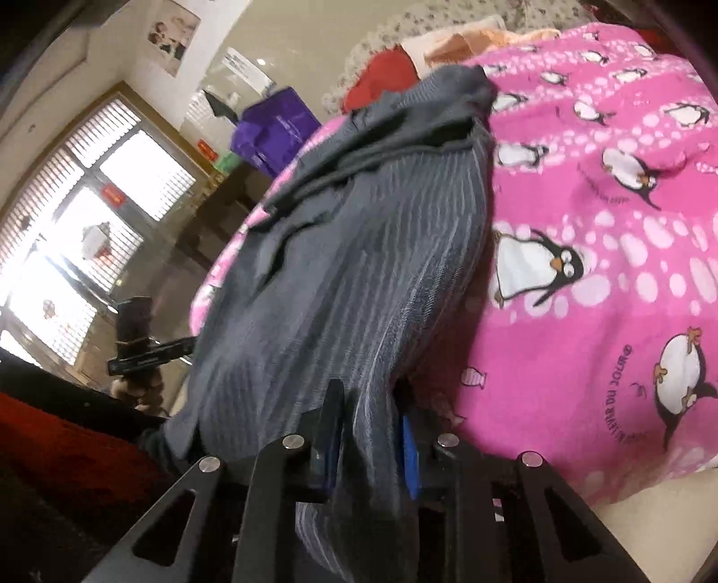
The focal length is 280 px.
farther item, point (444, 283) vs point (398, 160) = point (398, 160)
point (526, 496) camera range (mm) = 49
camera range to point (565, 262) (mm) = 105
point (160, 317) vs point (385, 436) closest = point (385, 436)
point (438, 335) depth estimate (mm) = 134
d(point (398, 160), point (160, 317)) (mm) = 2785
